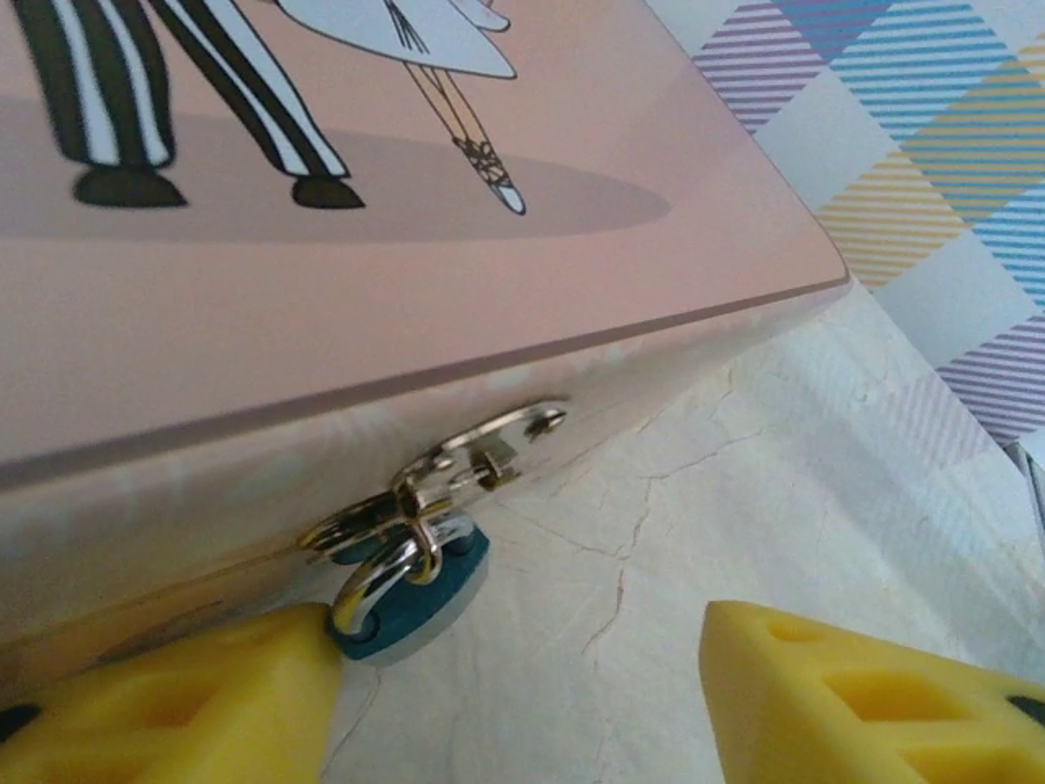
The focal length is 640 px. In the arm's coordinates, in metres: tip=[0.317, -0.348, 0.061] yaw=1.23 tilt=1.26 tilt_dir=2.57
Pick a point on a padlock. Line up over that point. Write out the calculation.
Padlock: pixel (410, 596)
Where the gripper would land: (387, 707)
Gap right in the image ≈ -0.020 m, ignoring height (the point only appears right of the landing spot because of the viewpoint)
Gap up in the image ≈ -0.001 m
Image right, in the arm's axes = (cos(yaw), sin(yaw)) = (cos(1.23), sin(1.23)) = (0.334, 0.942)
Image up, in the arm's axes = (-sin(yaw), cos(yaw)) = (-0.942, 0.334)
Move = gap right × image right + gap up × image up = -0.020 × (0.334, 0.942) + (-0.001) × (-0.942, 0.334) = (-0.006, -0.019) m
New position = tip + move = (0.317, -0.348) + (-0.006, -0.019) = (0.311, -0.367) m
Length of the move = √((-0.006)² + (-0.019)²) = 0.01992 m
Lined up to begin with (within 0.02 m)? 0.01992 < 0.02, so yes
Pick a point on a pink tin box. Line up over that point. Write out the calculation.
Pink tin box: pixel (410, 309)
Where the gripper would land: (387, 707)
Gap right in the image ≈ -0.040 m, ignoring height (the point only appears right of the landing spot because of the viewpoint)
Gap up in the image ≈ 0.006 m
Image right, in the arm's axes = (cos(yaw), sin(yaw)) = (cos(1.23), sin(1.23)) = (0.334, 0.942)
Image up, in the arm's axes = (-sin(yaw), cos(yaw)) = (-0.942, 0.334)
Move = gap right × image right + gap up × image up = -0.040 × (0.334, 0.942) + 0.006 × (-0.942, 0.334) = (-0.019, -0.036) m
New position = tip + move = (0.317, -0.348) + (-0.019, -0.036) = (0.298, -0.384) m
Length of the move = √((-0.019)² + (-0.036)²) = 0.041 m
Lined up to begin with (within 0.02 m)? 0.041 ≥ 0.02, so no
